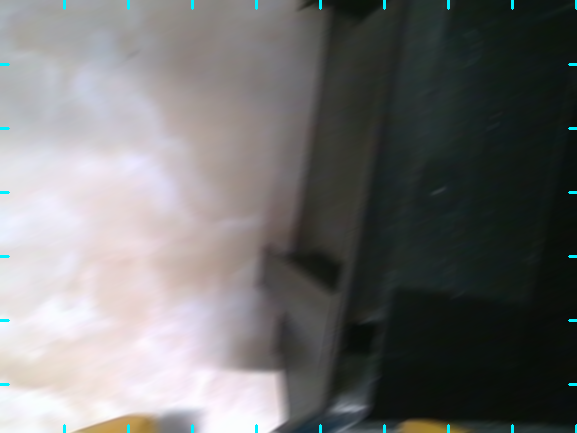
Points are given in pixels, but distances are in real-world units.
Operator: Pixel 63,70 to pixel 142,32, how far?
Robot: Best guess: 2.6 centimeters.
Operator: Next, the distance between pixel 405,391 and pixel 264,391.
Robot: 4.9 centimeters
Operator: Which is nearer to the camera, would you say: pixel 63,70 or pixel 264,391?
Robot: Pixel 63,70 is nearer the lens.
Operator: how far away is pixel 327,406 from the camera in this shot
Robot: Estimated at 10.2 centimeters.
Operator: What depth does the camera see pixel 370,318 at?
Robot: Depth: 10.1 centimeters.
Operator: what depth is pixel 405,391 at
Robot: Close to 17.1 centimeters.
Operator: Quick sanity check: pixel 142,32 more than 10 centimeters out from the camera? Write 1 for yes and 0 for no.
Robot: 1
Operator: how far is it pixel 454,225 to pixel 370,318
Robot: The distance is about 10.1 centimeters.
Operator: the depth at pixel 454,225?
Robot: It's about 19.1 centimeters away.
